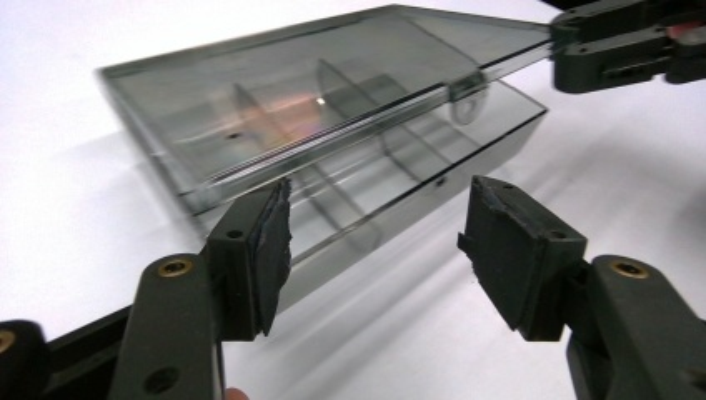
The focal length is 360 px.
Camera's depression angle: 49 degrees
